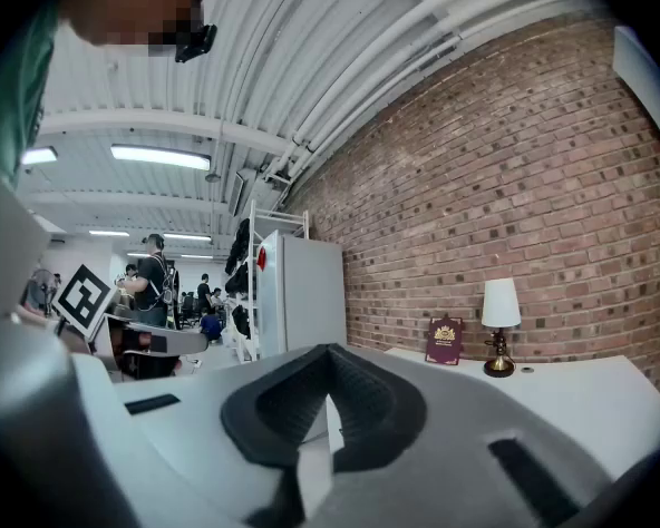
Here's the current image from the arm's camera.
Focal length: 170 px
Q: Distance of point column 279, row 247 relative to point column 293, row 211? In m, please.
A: ~1.47 m
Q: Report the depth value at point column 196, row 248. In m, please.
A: ~4.33 m
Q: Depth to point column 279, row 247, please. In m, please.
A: ~1.01 m
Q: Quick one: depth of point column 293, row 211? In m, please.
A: ~2.31 m
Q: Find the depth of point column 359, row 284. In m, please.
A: ~1.26 m
